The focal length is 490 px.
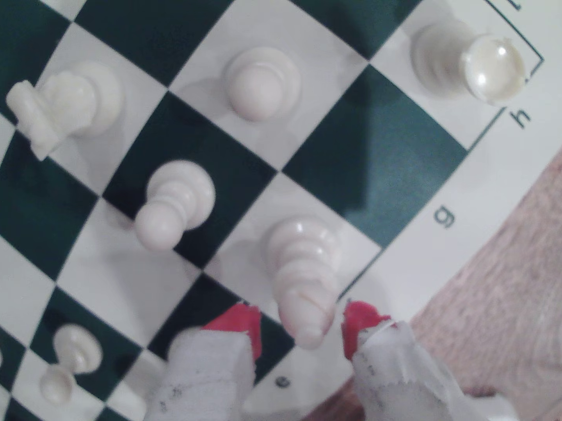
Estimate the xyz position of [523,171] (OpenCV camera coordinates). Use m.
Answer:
(0.071, -0.012, 0.125)

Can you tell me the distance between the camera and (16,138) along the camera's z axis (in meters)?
0.127

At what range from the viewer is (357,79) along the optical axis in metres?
0.120

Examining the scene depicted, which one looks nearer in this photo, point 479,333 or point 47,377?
point 47,377

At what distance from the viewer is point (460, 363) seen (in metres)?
0.150

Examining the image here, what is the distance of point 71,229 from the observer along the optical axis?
13.6 centimetres

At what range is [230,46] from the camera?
0.388 feet

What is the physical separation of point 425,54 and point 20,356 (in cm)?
17.6

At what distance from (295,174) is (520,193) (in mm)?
67

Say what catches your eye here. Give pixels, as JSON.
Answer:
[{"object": "bishop", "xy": [301, 267]}]

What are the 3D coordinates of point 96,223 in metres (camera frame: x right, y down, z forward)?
(-0.055, 0.004, 0.135)

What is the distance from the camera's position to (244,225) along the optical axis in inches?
5.28

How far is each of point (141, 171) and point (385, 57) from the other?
73mm

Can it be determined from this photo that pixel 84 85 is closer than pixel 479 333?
Yes

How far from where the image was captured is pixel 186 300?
14.3 cm

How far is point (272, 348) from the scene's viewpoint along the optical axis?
0.484 feet

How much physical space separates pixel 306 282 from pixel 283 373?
0.058m

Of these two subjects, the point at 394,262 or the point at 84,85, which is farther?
the point at 394,262
